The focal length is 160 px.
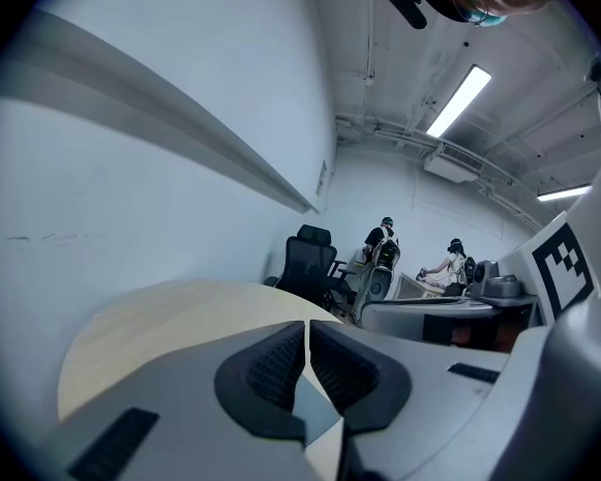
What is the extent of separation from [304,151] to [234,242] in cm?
117.3

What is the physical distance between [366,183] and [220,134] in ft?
10.698

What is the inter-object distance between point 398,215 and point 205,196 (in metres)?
3.520

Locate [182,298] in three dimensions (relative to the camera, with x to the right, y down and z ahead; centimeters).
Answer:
(-52.0, 24.9, 57.0)

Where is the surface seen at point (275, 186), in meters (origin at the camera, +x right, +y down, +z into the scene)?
(-0.252, -0.543, 1.523)

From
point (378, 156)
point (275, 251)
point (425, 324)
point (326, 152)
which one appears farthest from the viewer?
point (378, 156)

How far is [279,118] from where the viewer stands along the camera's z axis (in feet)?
2.991

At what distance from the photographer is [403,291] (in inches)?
118.05

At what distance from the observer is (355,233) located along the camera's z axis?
3292mm

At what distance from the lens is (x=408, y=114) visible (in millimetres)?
1898

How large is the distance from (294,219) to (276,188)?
2.777 ft

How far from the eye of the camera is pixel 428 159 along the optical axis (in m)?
2.459

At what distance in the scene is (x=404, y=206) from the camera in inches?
118.09

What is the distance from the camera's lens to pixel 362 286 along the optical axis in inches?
87.41

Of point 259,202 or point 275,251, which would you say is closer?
point 259,202

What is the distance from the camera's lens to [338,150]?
334.4cm

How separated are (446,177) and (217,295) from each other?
4.455m

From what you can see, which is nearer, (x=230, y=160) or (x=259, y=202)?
(x=230, y=160)

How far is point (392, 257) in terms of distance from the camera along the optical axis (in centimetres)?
204.6

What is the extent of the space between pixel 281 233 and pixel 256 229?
658mm

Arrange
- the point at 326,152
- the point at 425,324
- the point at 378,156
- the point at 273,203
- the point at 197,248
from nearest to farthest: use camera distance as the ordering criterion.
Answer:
the point at 425,324 < the point at 197,248 < the point at 273,203 < the point at 326,152 < the point at 378,156

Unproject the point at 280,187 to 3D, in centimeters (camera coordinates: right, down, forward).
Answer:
(-21.4, -57.1, 163.5)

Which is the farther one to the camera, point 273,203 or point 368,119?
point 368,119
